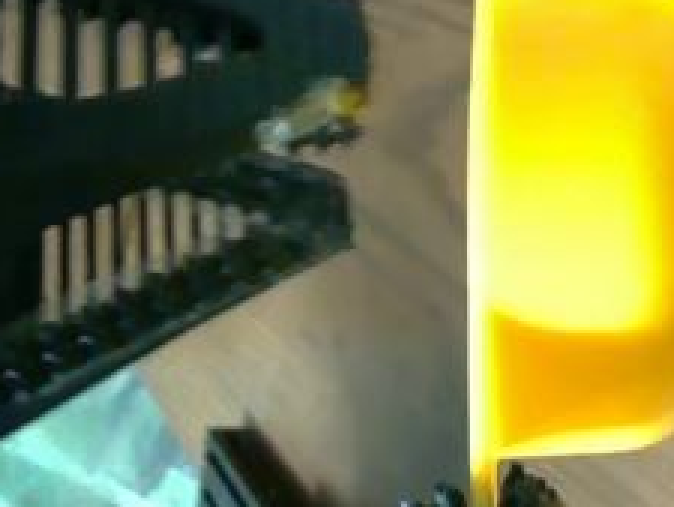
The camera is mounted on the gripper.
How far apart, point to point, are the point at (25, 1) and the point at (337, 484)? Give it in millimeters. 304mm
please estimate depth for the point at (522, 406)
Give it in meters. 0.093m
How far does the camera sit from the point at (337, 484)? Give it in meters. 0.406m
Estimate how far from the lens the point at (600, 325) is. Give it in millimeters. 93mm
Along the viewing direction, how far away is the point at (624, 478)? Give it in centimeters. 23.7cm
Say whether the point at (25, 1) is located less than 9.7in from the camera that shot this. Yes
